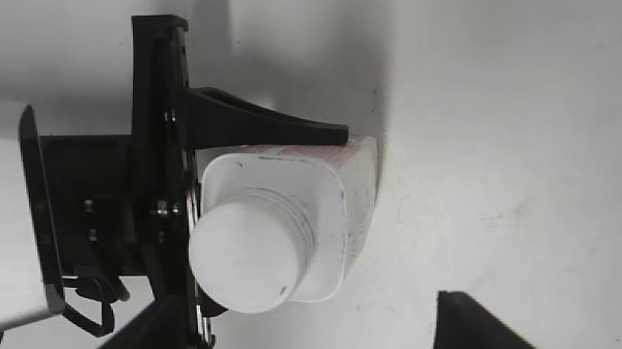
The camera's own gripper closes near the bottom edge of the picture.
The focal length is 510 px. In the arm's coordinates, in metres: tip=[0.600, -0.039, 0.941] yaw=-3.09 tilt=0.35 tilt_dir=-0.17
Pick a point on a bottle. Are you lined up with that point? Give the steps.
Bottle: at (279, 233)
Spot straight below the gripper: (408, 174)
Offset right in the image ≈ -0.023 m
Offset up in the image ≈ 0.008 m (as if seen from straight overhead; perspective puts the point's pixel below the landing spot)
Image right, in the arm's axes = (cos(yaw), sin(yaw)) = (cos(-3.09), sin(-3.09)) = (-0.999, -0.052)
Image up, in the arm's axes = (-sin(yaw), cos(yaw)) = (0.052, -0.999)
Move = offset right × image right + offset up × image up = -0.023 × (-0.999, -0.052) + 0.008 × (0.052, -0.999) = (0.023, -0.007) m
New position = tip + move = (0.600, -0.039) + (0.023, -0.007) = (0.623, -0.046) m
Distance to move = √(0.023² + (-0.007)²) = 0.024 m
Lined up (within 0.02 m)? 0.024 ≥ 0.02, so no
